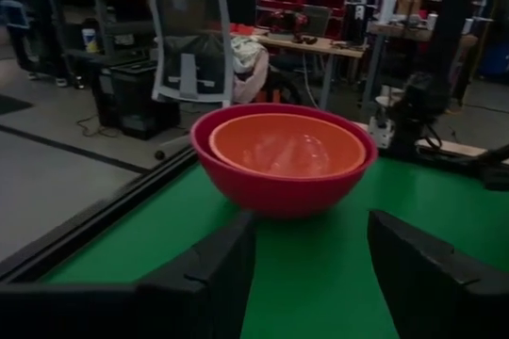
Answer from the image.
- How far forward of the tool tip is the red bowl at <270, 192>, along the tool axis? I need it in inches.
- 8.4 inches
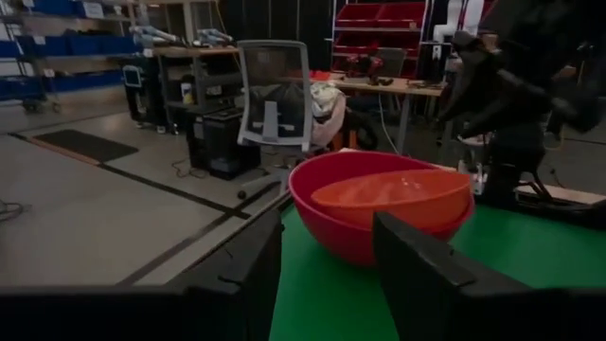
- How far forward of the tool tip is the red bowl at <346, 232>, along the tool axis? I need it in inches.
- 8.3 inches
